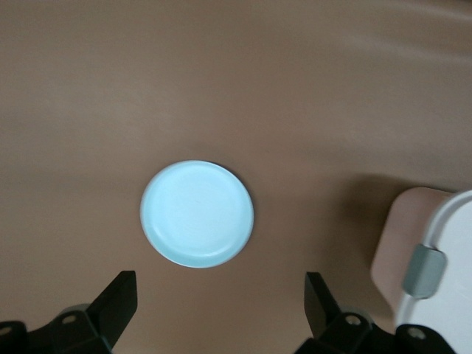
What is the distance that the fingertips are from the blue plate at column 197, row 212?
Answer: Roughly 334 mm
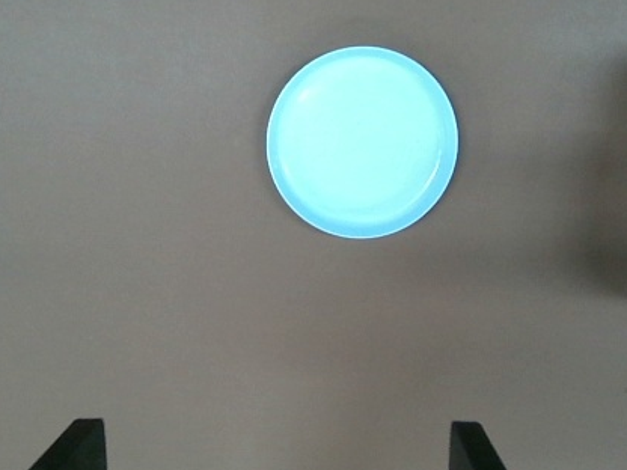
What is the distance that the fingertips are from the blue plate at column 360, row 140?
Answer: Roughly 448 mm
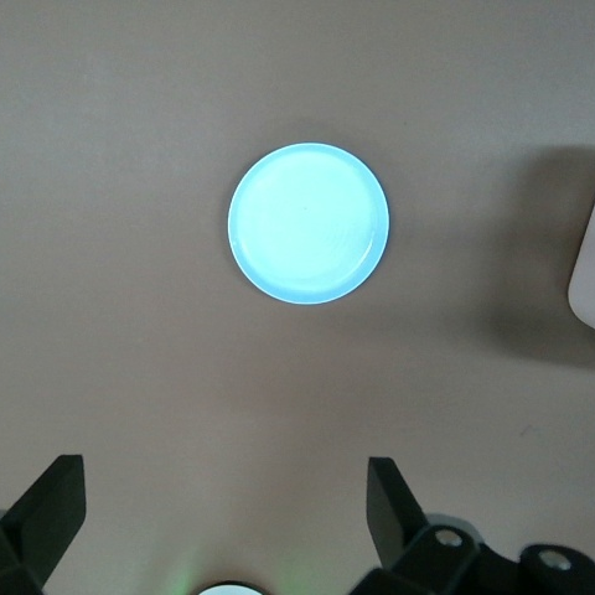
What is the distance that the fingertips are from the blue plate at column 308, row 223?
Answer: Roughly 441 mm
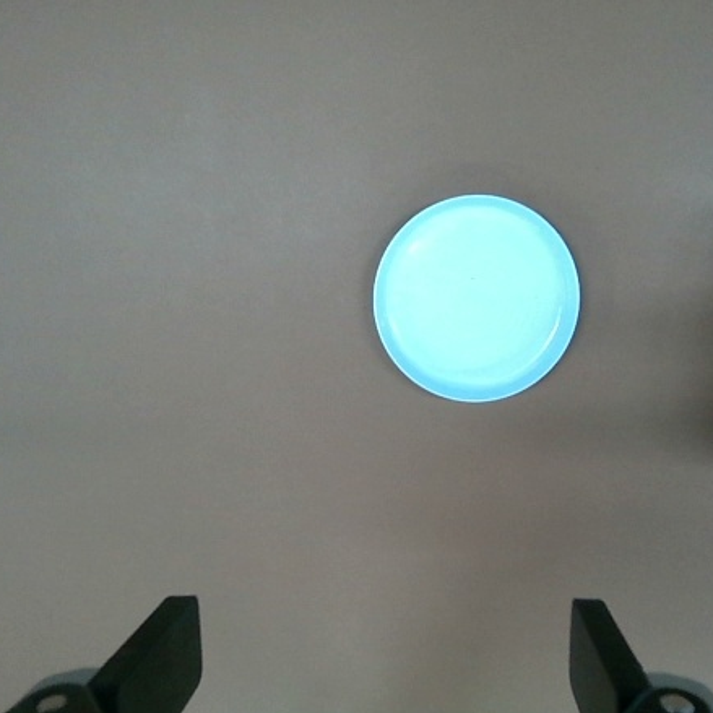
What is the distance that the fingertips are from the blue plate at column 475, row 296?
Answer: Roughly 448 mm
